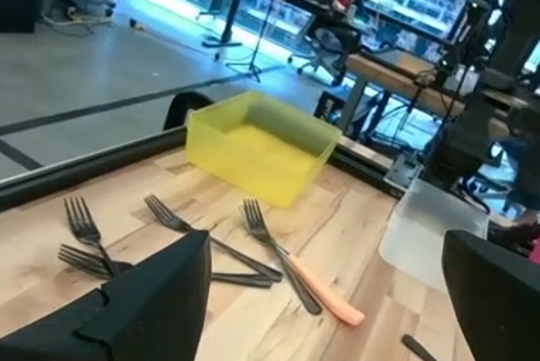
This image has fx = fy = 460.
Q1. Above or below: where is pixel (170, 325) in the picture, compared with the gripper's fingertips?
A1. below

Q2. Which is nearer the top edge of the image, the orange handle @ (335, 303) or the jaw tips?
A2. the jaw tips

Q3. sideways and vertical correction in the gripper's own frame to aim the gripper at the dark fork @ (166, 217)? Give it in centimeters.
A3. left 14.7 cm; down 17.0 cm

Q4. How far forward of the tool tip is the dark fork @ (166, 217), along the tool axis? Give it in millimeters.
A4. 372 mm

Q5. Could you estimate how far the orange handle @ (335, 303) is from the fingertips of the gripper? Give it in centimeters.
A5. 38.8 cm

